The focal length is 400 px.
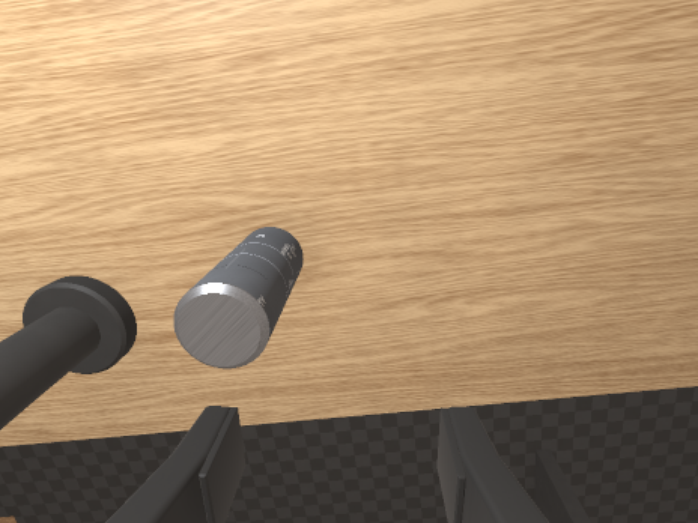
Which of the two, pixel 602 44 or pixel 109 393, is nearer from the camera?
pixel 602 44

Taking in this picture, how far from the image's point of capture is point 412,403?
39.0 centimetres

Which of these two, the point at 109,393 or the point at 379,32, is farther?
the point at 109,393

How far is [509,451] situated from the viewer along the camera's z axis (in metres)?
1.454

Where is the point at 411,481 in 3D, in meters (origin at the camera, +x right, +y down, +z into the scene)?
(0.239, 0.837, 1.517)

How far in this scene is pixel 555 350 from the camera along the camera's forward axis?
365 millimetres

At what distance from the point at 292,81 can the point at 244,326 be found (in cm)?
19.0

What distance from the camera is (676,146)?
0.997 feet

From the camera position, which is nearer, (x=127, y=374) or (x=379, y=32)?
(x=379, y=32)

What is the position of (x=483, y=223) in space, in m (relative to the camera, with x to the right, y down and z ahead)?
(0.112, -0.032, 0.330)

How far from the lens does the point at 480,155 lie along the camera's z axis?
31.3 cm

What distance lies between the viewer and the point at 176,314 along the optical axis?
220mm

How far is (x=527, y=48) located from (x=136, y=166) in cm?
31.3

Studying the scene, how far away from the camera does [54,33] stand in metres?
0.300

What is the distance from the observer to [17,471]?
1.577 m

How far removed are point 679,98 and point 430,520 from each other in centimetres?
172.4

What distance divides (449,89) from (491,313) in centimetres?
19.2
